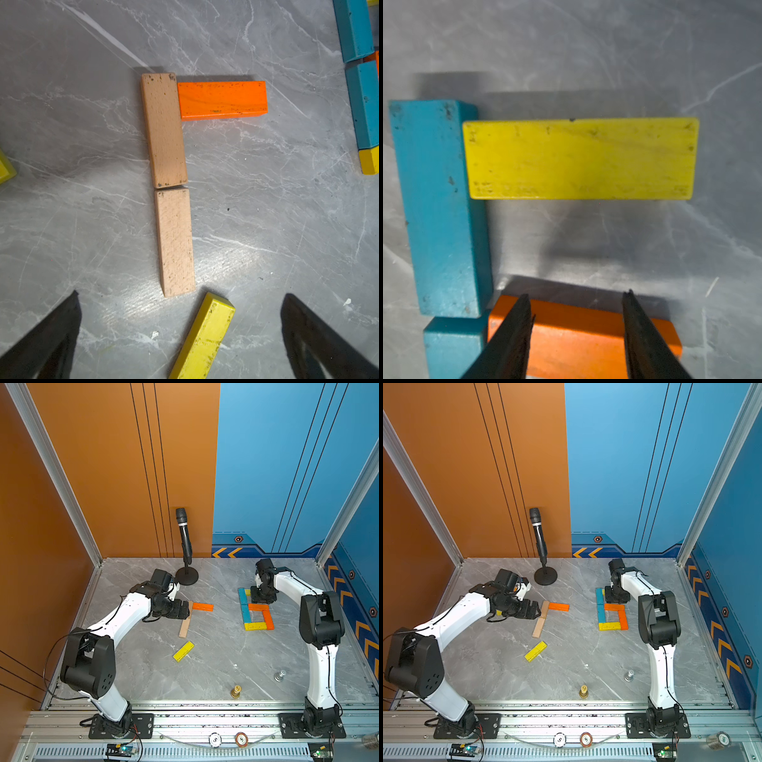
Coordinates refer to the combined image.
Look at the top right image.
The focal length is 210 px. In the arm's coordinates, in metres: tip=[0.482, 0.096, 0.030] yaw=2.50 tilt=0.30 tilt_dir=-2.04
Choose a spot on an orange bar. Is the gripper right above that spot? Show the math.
Orange bar: pixel (576, 331)
Where the gripper would land: (580, 285)
Error right in the image ≈ 0.000 m
Error up in the image ≈ -0.013 m
Image right, in the arm's axes = (cos(yaw), sin(yaw)) = (cos(2.50), sin(2.50)) = (-0.801, 0.598)
Image up, in the arm's axes = (-sin(yaw), cos(yaw)) = (-0.598, -0.801)
Move = error right · image right + error up · image up = 0.000 · (-0.801, 0.598) + (-0.013) · (-0.598, -0.801) = (0.008, 0.010) m
New position = tip + move = (0.482, 0.096) + (0.008, 0.010) = (0.490, 0.106) m
Distance to move = √(0.008² + 0.010²) = 0.013 m
Lined up (within 0.02 m)? 0.013 < 0.02, so yes
